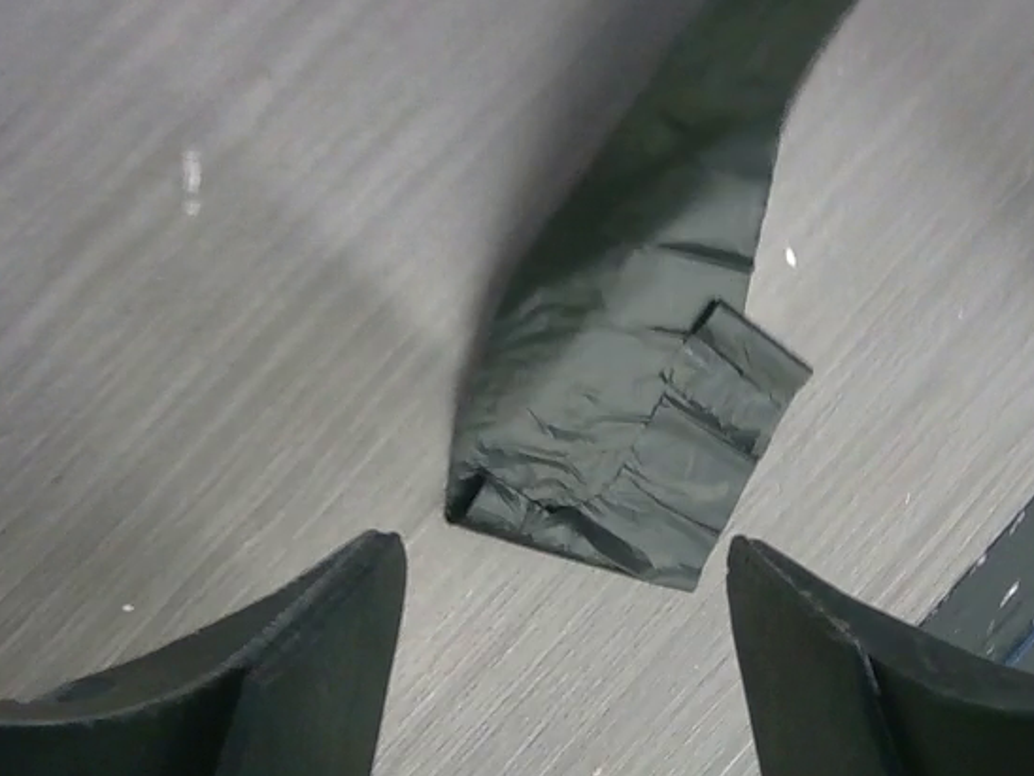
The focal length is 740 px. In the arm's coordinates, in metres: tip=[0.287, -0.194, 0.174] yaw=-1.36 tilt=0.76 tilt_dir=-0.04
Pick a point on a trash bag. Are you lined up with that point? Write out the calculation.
Trash bag: pixel (627, 397)
Spot straight below the gripper: (474, 446)
Error right in the picture ~ 0.067 m
Error up in the picture ~ 0.020 m
Picture right, in the arm's axes = (cos(yaw), sin(yaw)) = (cos(-1.36), sin(-1.36)) = (0.209, -0.978)
Picture up, in the arm's axes = (-sin(yaw), cos(yaw)) = (0.978, 0.209)
Move = error right * picture right + error up * picture up = 0.067 * (0.209, -0.978) + 0.020 * (0.978, 0.209) = (0.034, -0.061) m
Goal = tip + move = (0.287, -0.194) + (0.034, -0.061) = (0.321, -0.255) m
Length of the move = sqrt(0.034**2 + (-0.061)**2) = 0.070 m
Lined up (within 0.02 m)? 0.070 >= 0.02, so no
